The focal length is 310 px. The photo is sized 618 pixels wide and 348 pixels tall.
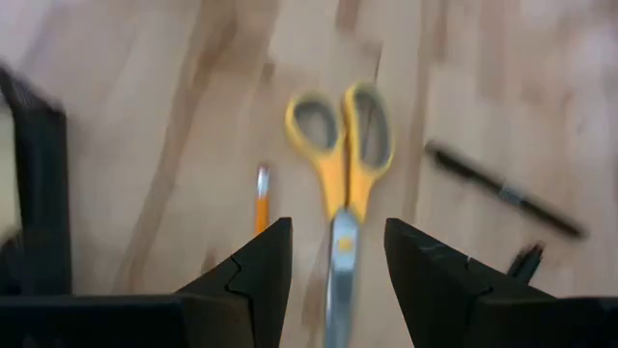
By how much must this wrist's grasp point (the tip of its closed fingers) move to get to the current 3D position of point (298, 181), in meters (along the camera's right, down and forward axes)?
(-0.018, -0.016, 0.097)

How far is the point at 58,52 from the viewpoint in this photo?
0.642ft

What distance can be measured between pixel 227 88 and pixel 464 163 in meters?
0.181

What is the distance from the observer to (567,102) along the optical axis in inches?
10.66

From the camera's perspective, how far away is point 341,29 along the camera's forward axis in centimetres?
24.2

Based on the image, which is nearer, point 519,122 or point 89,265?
point 89,265

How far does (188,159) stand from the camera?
0.643 ft

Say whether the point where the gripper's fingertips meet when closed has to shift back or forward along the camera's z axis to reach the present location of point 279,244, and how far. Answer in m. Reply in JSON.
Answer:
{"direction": "back", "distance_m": 0.026}

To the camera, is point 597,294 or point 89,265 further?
point 597,294

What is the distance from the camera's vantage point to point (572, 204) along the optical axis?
245mm

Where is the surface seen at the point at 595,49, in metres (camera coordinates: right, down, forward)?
(0.269, -0.120, 0.294)

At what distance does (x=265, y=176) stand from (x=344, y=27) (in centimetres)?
13.5

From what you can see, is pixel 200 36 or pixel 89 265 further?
pixel 200 36

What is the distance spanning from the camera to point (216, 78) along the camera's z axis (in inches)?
8.39

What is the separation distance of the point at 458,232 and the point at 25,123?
27.5 centimetres

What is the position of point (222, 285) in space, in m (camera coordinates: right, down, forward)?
(-0.017, 0.021, 0.061)

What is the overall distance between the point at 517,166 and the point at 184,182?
24.5cm

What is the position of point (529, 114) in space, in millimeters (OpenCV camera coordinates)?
(183, -52, 259)

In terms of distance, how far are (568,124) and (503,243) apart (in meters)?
0.130

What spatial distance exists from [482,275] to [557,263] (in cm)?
22.3

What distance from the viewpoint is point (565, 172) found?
0.824ft

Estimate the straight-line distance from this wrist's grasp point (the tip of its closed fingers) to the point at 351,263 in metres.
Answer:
0.096

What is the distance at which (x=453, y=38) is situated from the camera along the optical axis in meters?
0.263

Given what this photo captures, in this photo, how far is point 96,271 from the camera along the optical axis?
6.69 inches

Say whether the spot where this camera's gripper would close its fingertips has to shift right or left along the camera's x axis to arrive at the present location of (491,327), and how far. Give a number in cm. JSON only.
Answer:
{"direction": "right", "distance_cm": 2.1}
